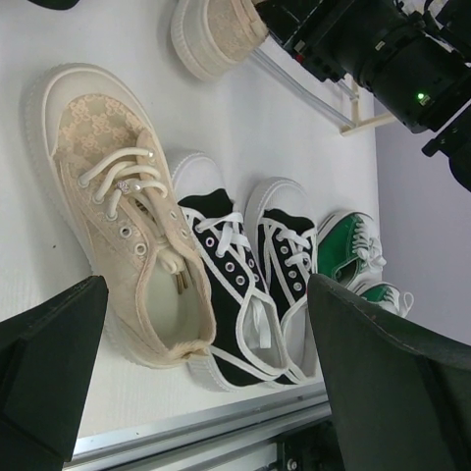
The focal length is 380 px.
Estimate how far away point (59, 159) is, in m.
0.271
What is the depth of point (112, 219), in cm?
26.7
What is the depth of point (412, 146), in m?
0.785
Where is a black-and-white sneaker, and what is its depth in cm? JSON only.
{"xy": [280, 215], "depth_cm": 44.8}
